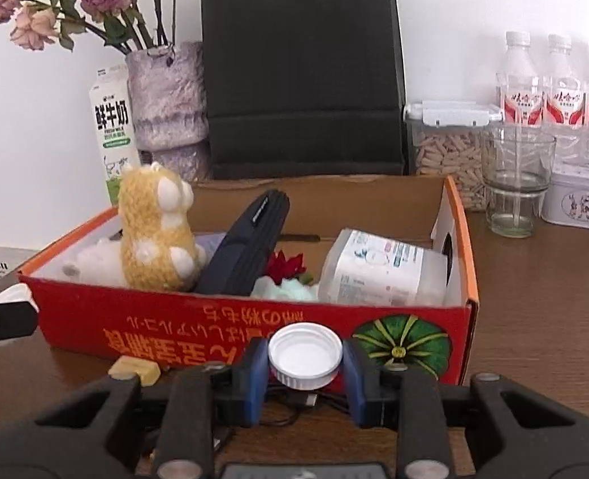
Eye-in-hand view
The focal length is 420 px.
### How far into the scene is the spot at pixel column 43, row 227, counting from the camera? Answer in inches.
35.9 inches.

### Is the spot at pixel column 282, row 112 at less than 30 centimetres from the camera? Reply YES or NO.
NO.

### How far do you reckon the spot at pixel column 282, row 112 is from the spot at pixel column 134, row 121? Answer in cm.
23.2 centimetres.

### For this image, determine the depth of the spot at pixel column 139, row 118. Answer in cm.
56.0 centimetres.

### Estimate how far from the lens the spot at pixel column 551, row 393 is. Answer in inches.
8.3 inches.

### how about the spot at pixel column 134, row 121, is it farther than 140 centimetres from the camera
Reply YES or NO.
NO.

